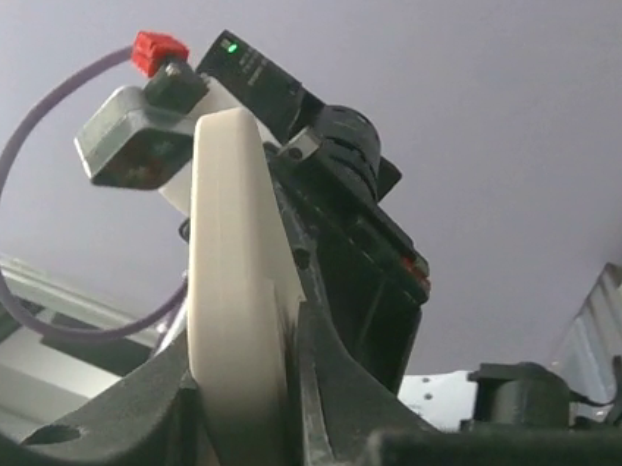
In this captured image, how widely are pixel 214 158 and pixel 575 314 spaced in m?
0.751

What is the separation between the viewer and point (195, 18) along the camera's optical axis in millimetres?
733

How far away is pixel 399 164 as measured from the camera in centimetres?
75.1

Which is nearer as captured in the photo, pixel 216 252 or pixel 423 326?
pixel 216 252

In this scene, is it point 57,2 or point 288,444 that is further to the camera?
point 57,2

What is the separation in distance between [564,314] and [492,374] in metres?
0.315

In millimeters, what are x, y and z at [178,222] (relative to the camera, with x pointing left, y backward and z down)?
(177, -841, -15)

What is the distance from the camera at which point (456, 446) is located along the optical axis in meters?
0.034

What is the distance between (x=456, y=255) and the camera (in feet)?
2.564

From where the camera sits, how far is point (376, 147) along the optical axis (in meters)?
0.361

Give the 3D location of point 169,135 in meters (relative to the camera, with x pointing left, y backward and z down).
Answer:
(0.059, -0.261, -0.040)

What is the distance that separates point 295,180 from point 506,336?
2.030 feet

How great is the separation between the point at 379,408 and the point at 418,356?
791mm

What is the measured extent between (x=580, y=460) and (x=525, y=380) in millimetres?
502

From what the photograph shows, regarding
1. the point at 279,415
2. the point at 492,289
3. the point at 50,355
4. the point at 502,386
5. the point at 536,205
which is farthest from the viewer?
the point at 50,355

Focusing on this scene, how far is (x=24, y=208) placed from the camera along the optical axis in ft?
2.913

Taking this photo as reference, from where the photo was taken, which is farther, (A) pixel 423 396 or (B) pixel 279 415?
(A) pixel 423 396

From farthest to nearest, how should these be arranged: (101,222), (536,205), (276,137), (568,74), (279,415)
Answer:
(101,222) → (536,205) → (568,74) → (276,137) → (279,415)

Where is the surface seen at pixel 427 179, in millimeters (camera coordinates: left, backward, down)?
(-136, -752, -63)

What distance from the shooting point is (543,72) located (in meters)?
0.679

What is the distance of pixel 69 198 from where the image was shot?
34.03 inches

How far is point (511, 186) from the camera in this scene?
2.408ft

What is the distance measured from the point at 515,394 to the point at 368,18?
0.420 meters
